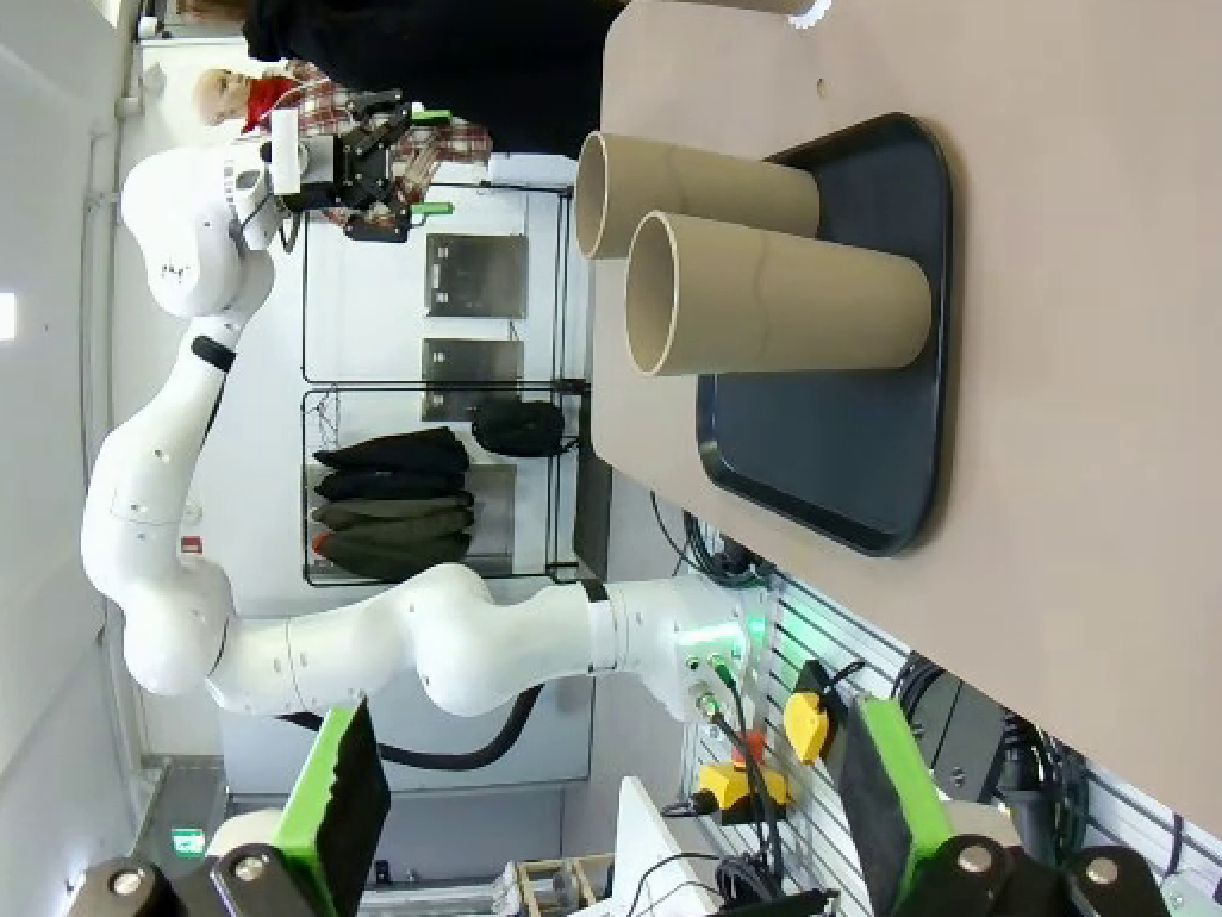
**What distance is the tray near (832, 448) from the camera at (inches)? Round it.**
22 in

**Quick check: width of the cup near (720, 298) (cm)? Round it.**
7 cm

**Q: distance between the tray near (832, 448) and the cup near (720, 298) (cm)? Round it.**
20 cm

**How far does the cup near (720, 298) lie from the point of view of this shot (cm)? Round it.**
41 cm

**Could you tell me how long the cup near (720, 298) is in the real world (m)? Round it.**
0.17 m

